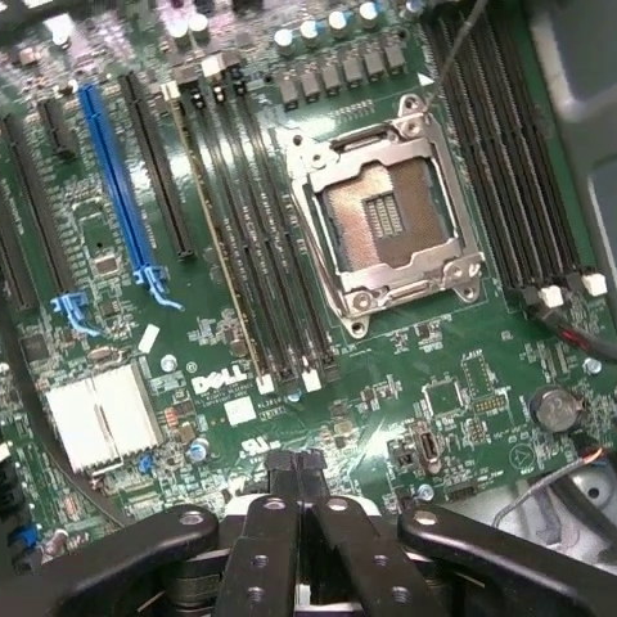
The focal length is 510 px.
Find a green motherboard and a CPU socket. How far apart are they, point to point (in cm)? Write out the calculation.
Green motherboard: at (235, 350), depth ≈ 24.7 cm
CPU socket: at (378, 193), depth ≈ 24.0 cm
Difference across the image ≈ 10.1 cm
Depth difference = 24.7 - 24.0 = 0.7 cm
Straight-line distance = √(difference across the image² + depth difference²) = √(10.1² + 0.7²) = 10.1 cm
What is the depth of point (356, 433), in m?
0.25
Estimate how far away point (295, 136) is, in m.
0.24
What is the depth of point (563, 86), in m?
0.23
